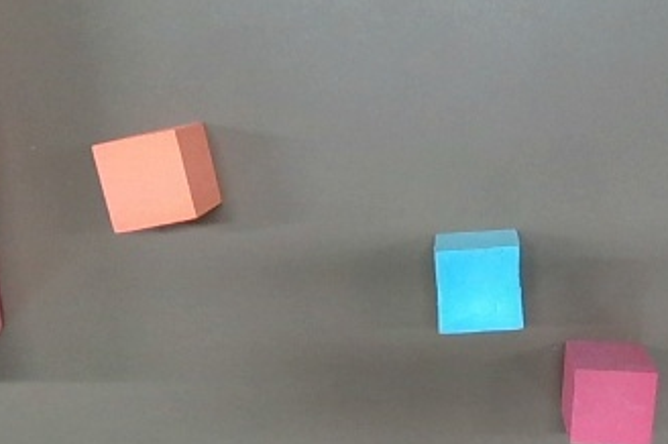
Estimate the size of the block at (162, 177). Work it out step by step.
Physical span: about 7.7 cm
Opposite edges: (103, 191), (213, 166)
Span in pixels = sqrt((213 - 103)^2 + (191 - 166)^2) = 113 px
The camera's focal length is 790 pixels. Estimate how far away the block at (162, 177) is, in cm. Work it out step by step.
Distance = focal length * physical span / span in pixels = 790 * 7.7 / 113 = 53.8 cm
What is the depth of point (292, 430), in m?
0.636
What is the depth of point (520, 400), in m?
0.625
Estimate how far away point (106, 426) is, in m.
0.640
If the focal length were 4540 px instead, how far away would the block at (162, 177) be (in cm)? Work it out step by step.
Distance = focal length * physical span / span in pixels = 4540 * 7.7 / 113 = 309.4 cm
